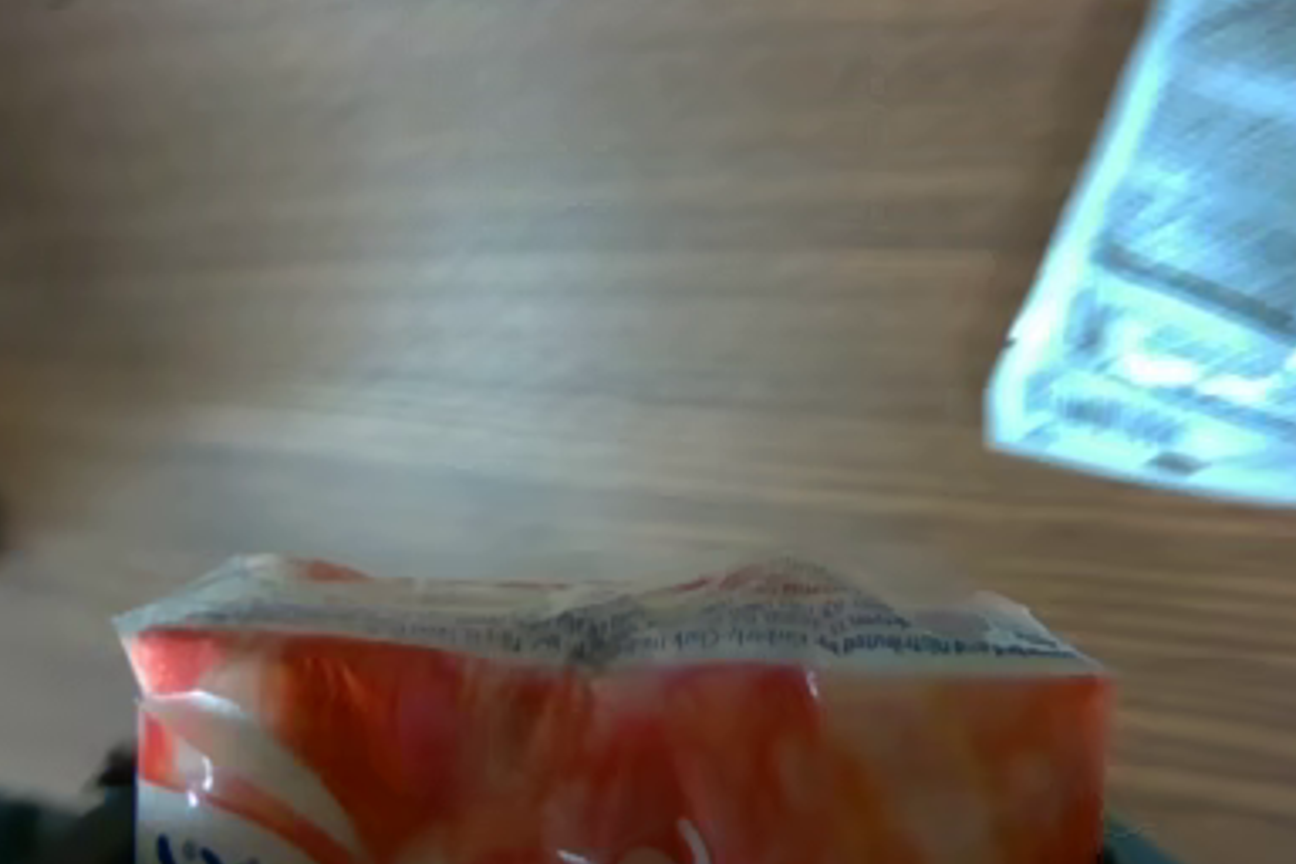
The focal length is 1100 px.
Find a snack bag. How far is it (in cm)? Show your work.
Position in the image: (710, 791)
Opposite edges: (140, 783), (1098, 783)
Apparent size = 1098 − 140 = 958 px
True size ≈ 6.6 cm
Distance from the camera = focal length × true size ÷ apparent size = 1100 × 6.6 ÷ 958 = 7.6 cm
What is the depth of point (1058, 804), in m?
0.07
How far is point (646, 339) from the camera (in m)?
0.28
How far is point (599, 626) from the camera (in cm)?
8.0
